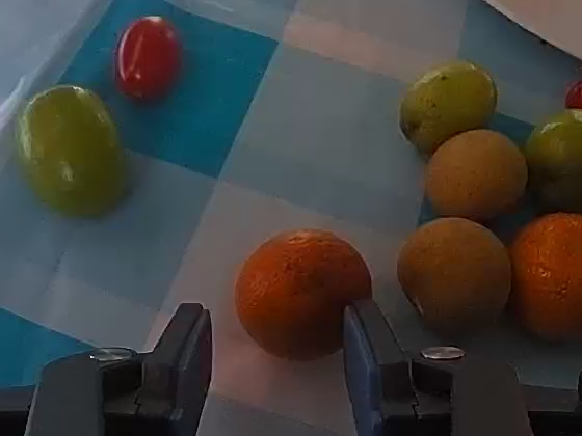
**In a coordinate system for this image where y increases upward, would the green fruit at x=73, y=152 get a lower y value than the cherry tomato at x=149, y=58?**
yes

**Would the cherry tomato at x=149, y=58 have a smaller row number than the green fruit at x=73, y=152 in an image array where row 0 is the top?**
yes

